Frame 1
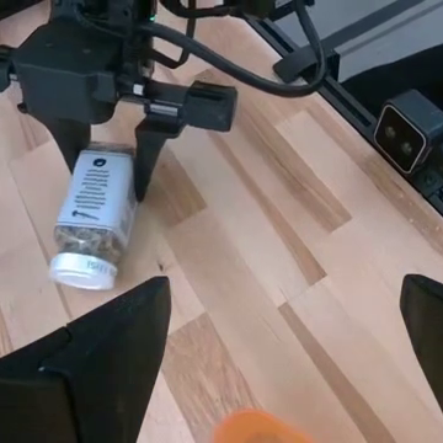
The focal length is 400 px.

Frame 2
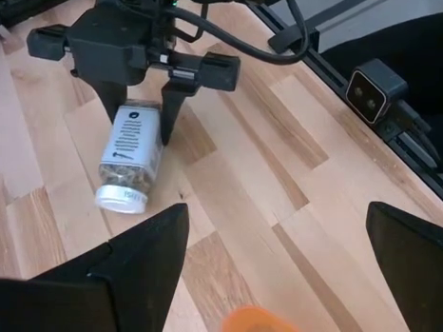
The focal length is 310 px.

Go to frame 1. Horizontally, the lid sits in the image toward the left.
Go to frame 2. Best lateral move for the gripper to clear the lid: right.
